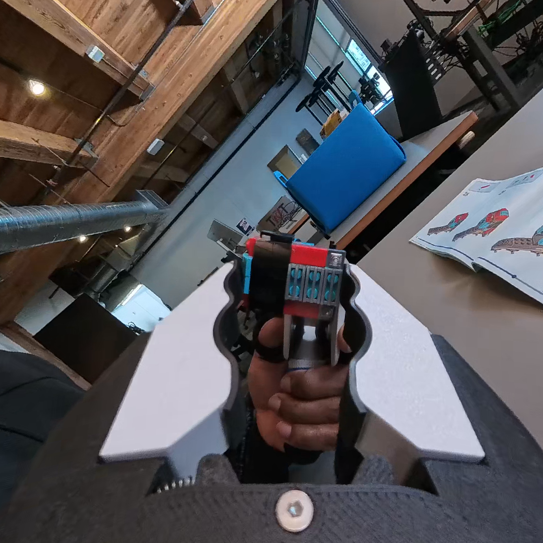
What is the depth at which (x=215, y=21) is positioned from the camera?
4.295 m

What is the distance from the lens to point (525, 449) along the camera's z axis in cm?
5.8

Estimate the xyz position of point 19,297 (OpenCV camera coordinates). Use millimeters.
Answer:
(-3501, 406, 4752)

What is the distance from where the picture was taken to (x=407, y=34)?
1.237 m

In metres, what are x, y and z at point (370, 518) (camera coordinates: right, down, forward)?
(0.016, 0.039, 0.046)

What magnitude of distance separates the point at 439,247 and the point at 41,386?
1.561 ft

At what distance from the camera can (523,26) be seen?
2.406 m

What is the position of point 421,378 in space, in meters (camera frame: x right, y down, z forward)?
(0.038, 0.027, 0.075)

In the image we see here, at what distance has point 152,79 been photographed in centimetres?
442.7

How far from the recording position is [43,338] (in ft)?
7.086

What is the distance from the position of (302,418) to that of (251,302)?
12.0 centimetres

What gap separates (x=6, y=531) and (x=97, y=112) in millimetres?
5303

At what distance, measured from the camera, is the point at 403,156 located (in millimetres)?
1166

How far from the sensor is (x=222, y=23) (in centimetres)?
429.6

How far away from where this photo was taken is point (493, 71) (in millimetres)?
2136
